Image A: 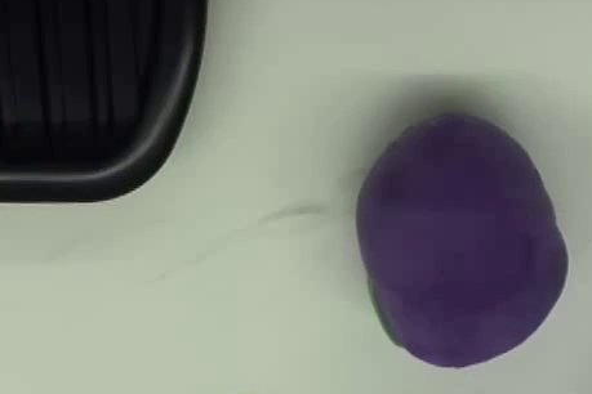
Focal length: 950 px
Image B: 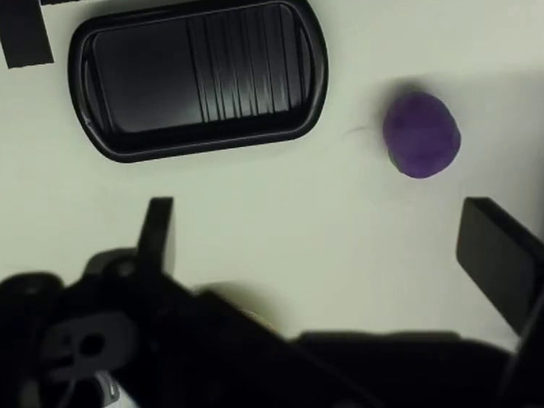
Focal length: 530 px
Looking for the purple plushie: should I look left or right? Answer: right
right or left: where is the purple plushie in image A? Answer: right
